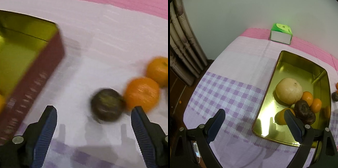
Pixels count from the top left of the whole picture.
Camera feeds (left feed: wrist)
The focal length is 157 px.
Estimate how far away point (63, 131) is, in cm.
16.0
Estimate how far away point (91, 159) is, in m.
0.142
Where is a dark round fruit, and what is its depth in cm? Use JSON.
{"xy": [107, 105], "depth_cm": 15.3}
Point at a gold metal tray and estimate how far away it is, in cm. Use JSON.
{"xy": [18, 59], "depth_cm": 21.6}
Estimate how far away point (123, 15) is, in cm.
26.2
